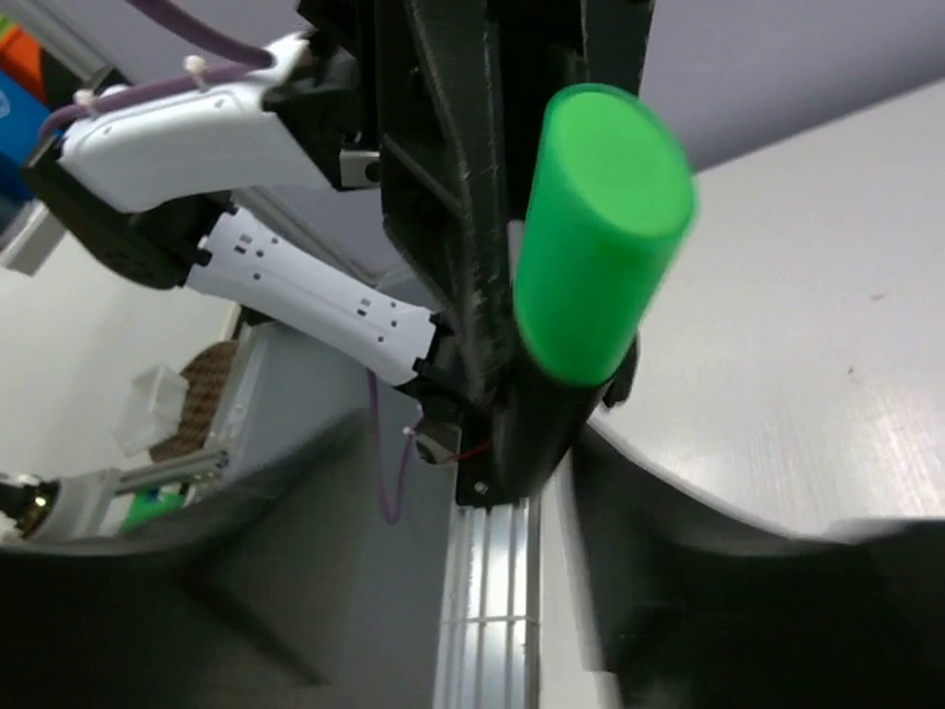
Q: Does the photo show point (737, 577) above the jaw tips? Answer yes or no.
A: No.
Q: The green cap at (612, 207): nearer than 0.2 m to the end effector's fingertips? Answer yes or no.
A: Yes.
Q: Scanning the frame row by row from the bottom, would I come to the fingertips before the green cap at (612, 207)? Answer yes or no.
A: Yes.
